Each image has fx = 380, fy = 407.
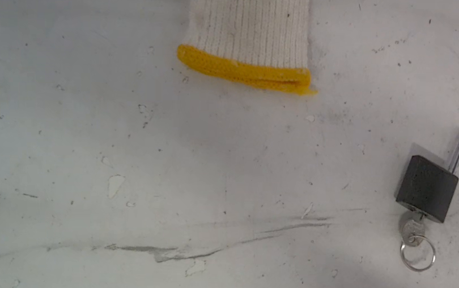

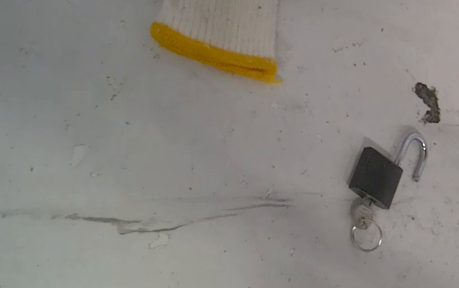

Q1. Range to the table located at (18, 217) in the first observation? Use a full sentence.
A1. The camera is 205 millimetres from the table located at (18, 217) in the first observation.

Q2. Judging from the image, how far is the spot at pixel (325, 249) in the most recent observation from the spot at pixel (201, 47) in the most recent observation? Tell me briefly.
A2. approx 132 millimetres

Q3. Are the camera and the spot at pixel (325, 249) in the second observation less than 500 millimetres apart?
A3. yes

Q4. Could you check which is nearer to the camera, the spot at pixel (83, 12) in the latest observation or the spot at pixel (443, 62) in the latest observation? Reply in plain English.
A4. The spot at pixel (83, 12) in the latest observation, it seems.

